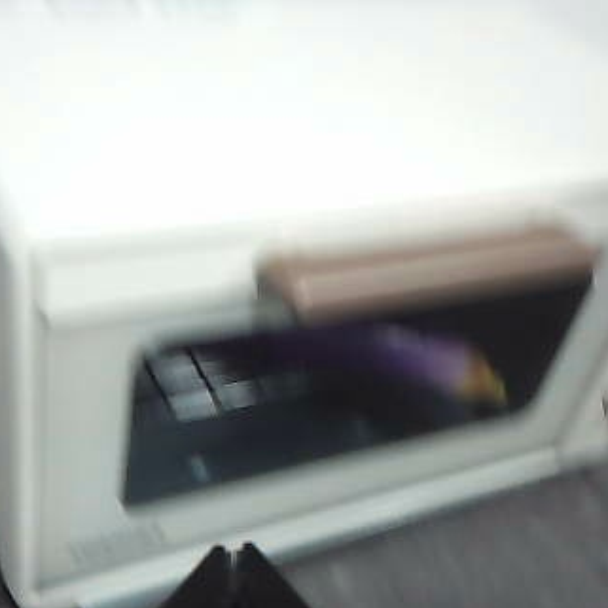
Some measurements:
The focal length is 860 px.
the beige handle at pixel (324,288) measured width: 2.1 centimeters
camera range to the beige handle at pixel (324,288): 28.0 centimeters
